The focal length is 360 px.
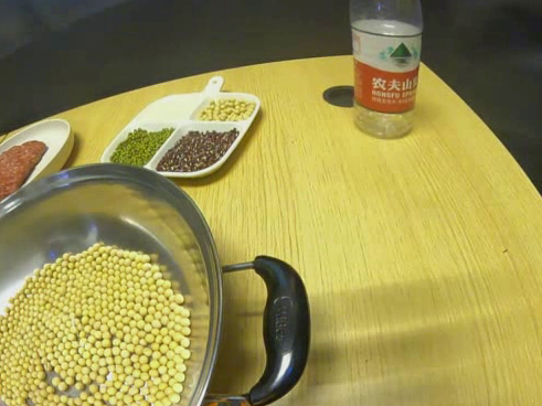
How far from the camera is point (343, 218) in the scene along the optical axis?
27.6 cm

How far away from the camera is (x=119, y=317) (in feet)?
0.750

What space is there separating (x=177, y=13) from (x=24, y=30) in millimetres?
269

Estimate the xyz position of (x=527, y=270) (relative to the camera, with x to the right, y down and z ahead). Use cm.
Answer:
(20.0, 4.7, 21.8)

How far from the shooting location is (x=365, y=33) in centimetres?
26.7

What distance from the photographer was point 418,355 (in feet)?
0.617

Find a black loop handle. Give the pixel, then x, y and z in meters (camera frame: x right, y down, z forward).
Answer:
[284,328], at (0.007, 0.062, 0.147)

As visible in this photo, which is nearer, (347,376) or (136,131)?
(347,376)

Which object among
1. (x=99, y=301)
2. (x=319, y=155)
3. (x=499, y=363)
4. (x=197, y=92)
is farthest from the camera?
(x=197, y=92)

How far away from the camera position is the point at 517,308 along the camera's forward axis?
0.198 m

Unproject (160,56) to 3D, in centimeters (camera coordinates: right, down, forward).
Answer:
(-16.9, -28.0, 52.0)

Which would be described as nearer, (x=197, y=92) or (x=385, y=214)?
(x=385, y=214)

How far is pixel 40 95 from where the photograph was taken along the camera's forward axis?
534mm

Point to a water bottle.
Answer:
(385, 43)

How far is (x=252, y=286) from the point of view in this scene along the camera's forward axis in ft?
0.801

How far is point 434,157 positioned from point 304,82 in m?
0.226

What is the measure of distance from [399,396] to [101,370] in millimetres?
199

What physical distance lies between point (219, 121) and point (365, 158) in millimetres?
161

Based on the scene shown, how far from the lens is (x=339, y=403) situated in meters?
0.173
